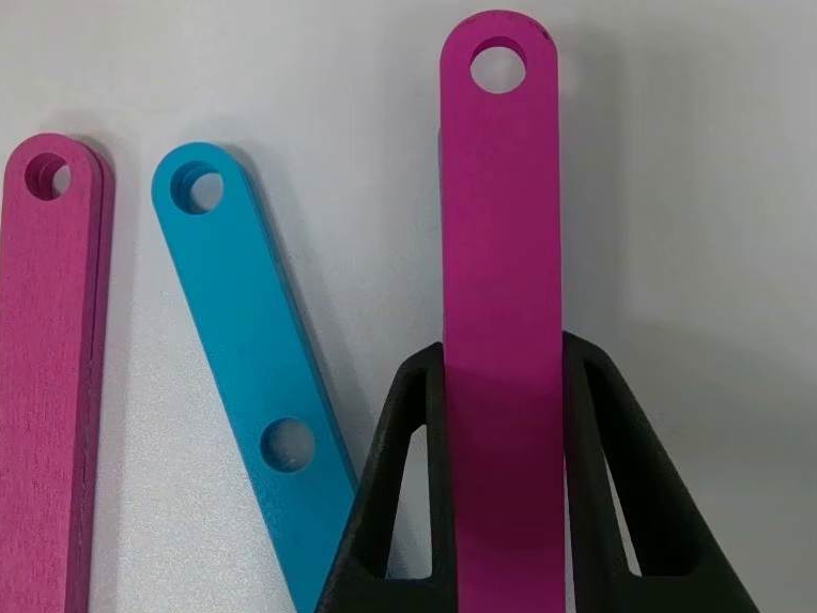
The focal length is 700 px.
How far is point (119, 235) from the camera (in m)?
0.14
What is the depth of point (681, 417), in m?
0.13
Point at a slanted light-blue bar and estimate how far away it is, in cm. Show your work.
Position in the image: (249, 365)
Edge pixels: (220, 396), (318, 361)
Apparent size = sqrt((318 - 220)**2 + (396 - 361)**2) = 104 px
Real size ~ 1.9 cm
Depth = focal length * real size / apparent size = 700 * 1.9 / 104 = 12.8 cm
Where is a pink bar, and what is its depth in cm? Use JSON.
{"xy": [36, 450], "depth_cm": 13.1}
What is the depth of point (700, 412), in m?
0.13
